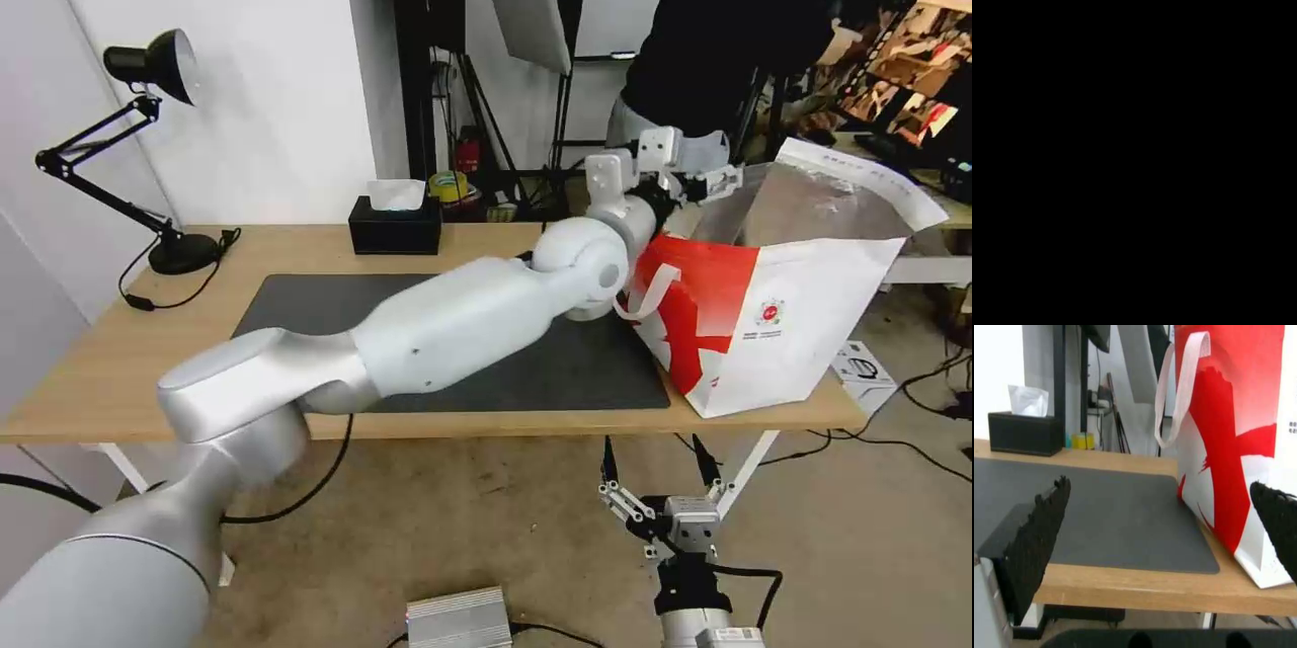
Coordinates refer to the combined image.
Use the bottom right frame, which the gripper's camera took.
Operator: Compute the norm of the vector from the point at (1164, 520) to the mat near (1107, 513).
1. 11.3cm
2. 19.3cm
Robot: 1. 11.3cm
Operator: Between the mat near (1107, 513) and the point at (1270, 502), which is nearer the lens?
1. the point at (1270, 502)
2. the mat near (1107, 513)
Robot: 1. the point at (1270, 502)
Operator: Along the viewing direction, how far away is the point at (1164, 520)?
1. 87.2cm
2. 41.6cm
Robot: 2. 41.6cm
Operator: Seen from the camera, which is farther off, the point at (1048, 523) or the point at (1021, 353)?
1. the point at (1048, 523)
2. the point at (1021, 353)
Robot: 2. the point at (1021, 353)
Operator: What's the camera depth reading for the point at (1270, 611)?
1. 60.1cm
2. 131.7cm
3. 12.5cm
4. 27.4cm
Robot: 4. 27.4cm
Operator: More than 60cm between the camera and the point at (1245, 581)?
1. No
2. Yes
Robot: 1. No
